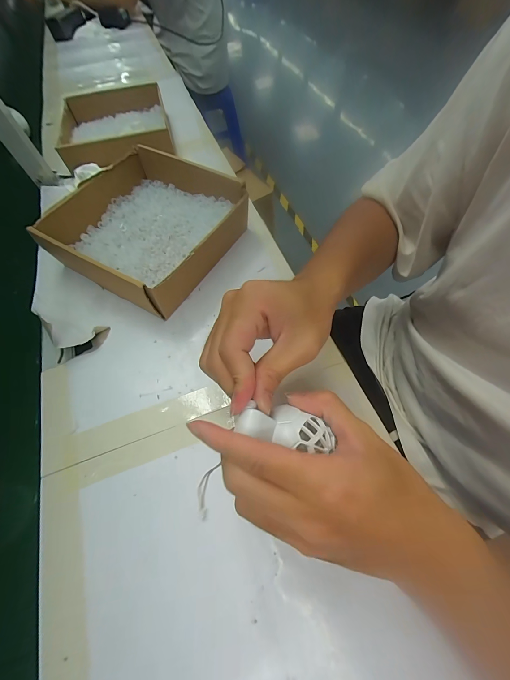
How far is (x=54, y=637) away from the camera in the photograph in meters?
0.220

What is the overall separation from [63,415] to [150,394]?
3.64 inches

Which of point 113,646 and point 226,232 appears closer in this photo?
point 113,646

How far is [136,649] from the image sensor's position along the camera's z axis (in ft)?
0.691

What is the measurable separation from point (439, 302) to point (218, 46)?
1384mm

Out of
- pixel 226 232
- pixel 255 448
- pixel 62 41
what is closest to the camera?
pixel 255 448

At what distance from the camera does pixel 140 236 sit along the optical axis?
414 mm

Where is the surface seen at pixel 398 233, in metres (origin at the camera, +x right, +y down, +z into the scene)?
(0.167, -0.124, 0.325)

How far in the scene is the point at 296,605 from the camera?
0.221 metres

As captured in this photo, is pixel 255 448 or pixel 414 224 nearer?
pixel 255 448

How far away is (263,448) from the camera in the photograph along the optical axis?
0.157 m

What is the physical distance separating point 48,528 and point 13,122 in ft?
1.806

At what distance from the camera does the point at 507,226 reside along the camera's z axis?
0.675 ft

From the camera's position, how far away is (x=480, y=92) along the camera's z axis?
8.22 inches

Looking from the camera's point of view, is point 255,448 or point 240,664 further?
point 240,664

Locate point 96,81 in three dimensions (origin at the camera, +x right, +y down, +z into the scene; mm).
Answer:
(-448, -731, 787)

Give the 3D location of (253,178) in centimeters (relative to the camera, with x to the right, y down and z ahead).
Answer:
(-0.6, -59.1, 101.9)

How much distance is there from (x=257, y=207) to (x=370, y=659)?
1451mm

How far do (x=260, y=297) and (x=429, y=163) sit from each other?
0.234 m

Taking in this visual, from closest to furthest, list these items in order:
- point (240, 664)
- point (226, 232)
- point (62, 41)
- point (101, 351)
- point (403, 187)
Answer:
point (240, 664), point (403, 187), point (101, 351), point (226, 232), point (62, 41)

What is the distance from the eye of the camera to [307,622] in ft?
0.712

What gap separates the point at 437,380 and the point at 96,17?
4.672ft

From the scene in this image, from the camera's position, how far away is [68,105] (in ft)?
1.855
